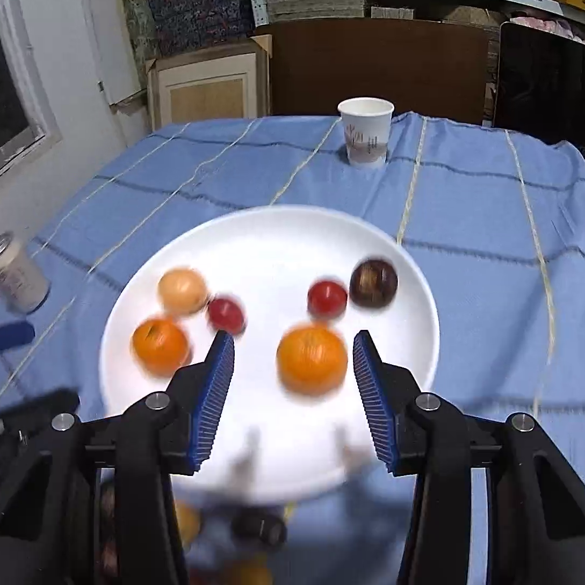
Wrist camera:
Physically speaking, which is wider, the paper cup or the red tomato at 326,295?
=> The paper cup.
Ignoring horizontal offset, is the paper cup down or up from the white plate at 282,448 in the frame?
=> Up.
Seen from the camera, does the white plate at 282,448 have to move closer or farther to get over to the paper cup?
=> Farther.
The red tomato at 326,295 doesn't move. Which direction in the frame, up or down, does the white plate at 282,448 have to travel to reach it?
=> Up.
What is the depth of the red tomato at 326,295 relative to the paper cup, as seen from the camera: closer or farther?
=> Closer.
